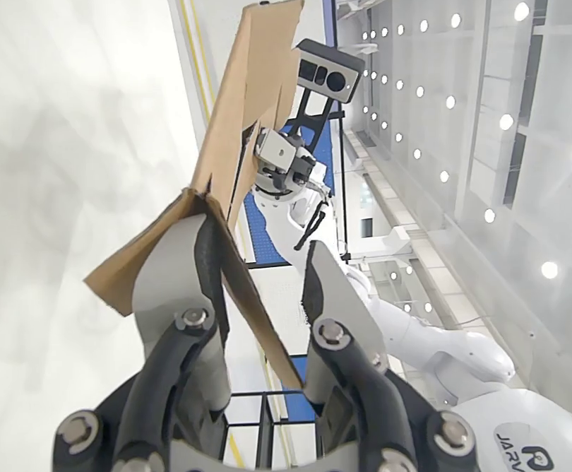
Input: Which would the camera see as farther away: the spot at <134, 40> or the spot at <30, 304>?
A: the spot at <30, 304>
B: the spot at <134, 40>
Output: B
Input: What distance separates the spot at <496, 358> from the camera?
A: 595 mm
B: 1098 mm
Output: A
Input: which one closer to camera, the spot at <65, 217> or the spot at <330, 143>?
A: the spot at <65, 217>
B: the spot at <330, 143>
Output: A
Input: What's the range from the camera to the spot at <186, 299>?
A: 92 mm
B: 42 mm
Output: A
Input: Depth to the spot at <50, 360>, please.
A: 249 mm
B: 171 mm
C: 363 mm
D: 117 mm
Output: A
Input: Can you estimate how far the spot at <186, 299> is from the spot at <134, 40>?
A: 101 mm
B: 483 mm
C: 220 mm
Output: B
